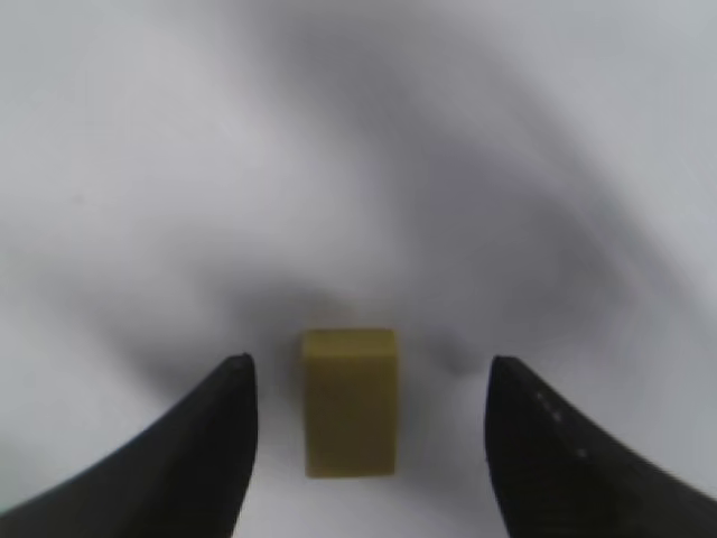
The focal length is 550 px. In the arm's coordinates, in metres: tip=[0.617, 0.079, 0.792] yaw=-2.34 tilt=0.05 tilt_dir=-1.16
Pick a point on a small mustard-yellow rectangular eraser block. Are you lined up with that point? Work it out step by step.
Small mustard-yellow rectangular eraser block: pixel (350, 418)
Where the gripper would land: (368, 389)
Gap right in the picture ≈ -0.004 m
Gap up in the picture ≈ -0.007 m
Picture right, in the arm's axes = (cos(yaw), sin(yaw)) = (cos(-2.34), sin(-2.34)) = (-0.696, -0.718)
Picture up, in the arm's axes = (-sin(yaw), cos(yaw)) = (0.718, -0.696)
Move = gap right * picture right + gap up * picture up = -0.004 * (-0.696, -0.718) + (-0.007) * (0.718, -0.696) = (-0.002, 0.008) m
New position = tip + move = (0.617, 0.079) + (-0.002, 0.008) = (0.615, 0.087) m
Length of the move = sqrt((-0.002)^2 + 0.008^2) = 0.008 m
Lined up (within 0.02 m)? 0.008 < 0.02, so yes
